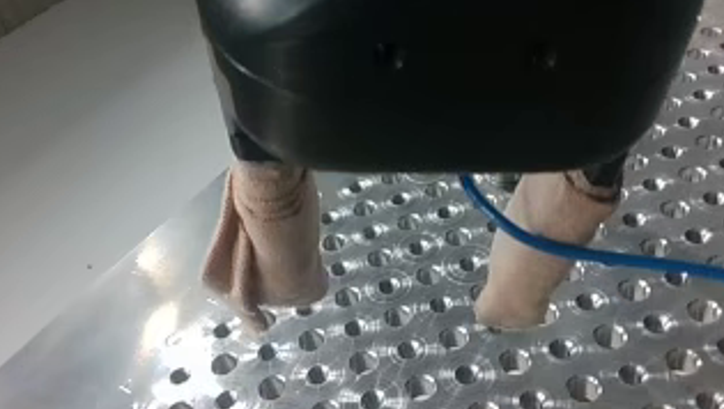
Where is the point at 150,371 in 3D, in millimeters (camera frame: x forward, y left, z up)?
(223, 68, -53)

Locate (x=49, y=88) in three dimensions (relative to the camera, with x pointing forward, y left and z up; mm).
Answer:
(1945, 853, 316)

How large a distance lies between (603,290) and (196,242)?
14.9cm

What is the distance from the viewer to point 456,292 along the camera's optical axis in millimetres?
224

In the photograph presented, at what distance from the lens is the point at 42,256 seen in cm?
138.2

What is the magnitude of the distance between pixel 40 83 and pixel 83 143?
0.42 m

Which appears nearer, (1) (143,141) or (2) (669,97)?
(2) (669,97)

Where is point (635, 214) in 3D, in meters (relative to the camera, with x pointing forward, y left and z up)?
(0.236, -0.093, -0.004)

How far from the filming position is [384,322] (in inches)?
8.66

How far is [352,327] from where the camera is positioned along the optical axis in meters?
0.22

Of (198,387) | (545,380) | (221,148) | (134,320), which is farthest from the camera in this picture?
(221,148)

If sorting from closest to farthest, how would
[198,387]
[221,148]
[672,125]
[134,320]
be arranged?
[198,387] → [134,320] → [672,125] → [221,148]

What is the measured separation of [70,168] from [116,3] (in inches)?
36.75

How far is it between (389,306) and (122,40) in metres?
2.08

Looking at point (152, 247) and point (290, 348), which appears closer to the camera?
point (290, 348)

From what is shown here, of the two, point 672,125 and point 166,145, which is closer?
point 672,125

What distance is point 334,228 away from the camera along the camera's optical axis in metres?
0.26

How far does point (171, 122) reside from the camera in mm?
1686

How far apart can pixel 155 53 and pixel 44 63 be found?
36.0 centimetres

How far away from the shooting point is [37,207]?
4.978 ft

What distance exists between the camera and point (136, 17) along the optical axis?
2.22 meters

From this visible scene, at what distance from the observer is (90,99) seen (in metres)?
1.85

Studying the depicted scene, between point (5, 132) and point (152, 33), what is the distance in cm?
52.6
